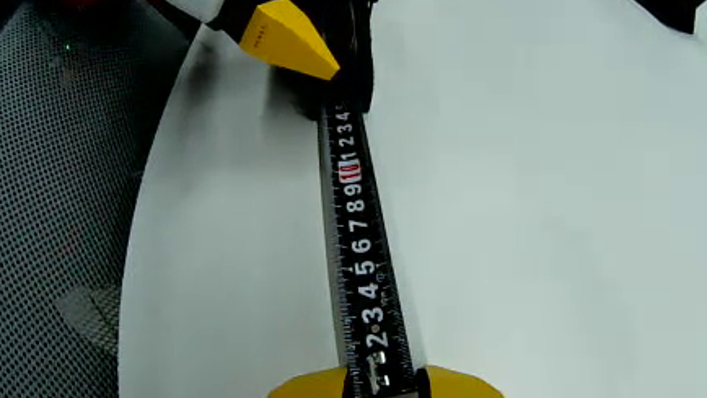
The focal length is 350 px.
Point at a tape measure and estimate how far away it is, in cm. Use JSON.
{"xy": [367, 297], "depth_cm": 12.3}
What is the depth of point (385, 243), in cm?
13.7
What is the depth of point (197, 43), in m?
0.268
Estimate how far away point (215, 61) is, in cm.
24.7
